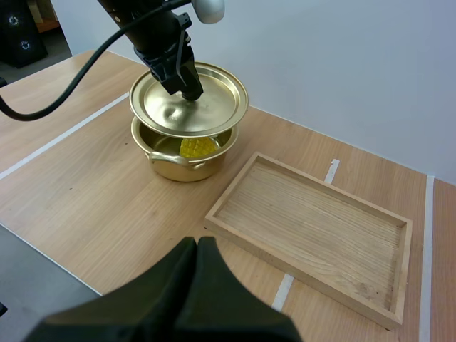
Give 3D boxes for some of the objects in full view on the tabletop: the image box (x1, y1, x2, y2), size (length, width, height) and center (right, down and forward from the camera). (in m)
- wooden tray: [204, 153, 412, 330]; [0.258, 0.162, 0.025]; [0.117, 0.078, 0.392] m

